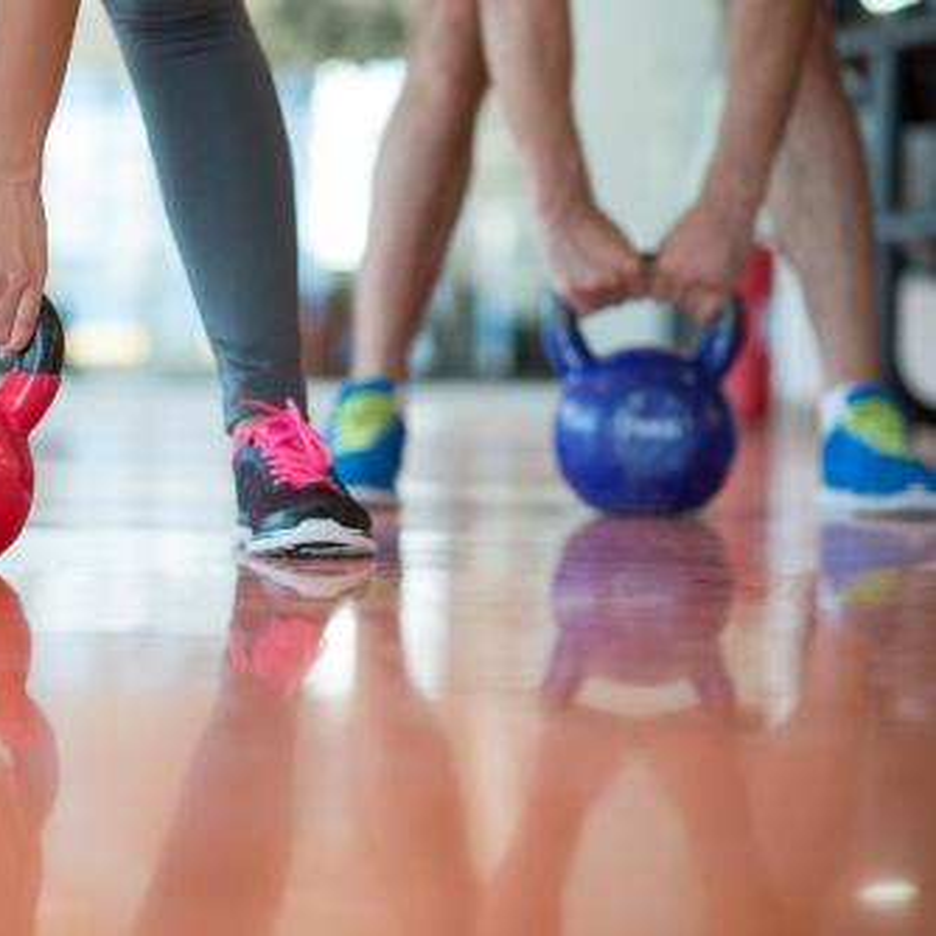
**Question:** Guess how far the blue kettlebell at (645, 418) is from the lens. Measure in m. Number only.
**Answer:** 2.46

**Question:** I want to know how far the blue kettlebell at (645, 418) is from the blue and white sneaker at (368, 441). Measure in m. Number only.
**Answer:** 0.28

